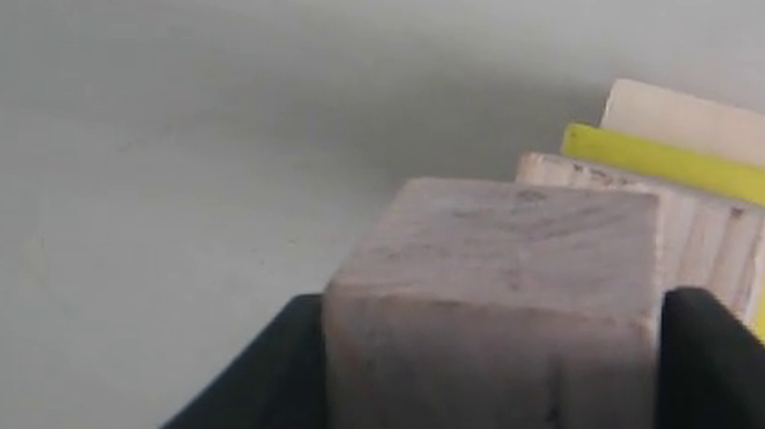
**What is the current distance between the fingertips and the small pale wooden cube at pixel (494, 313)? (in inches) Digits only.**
1.0

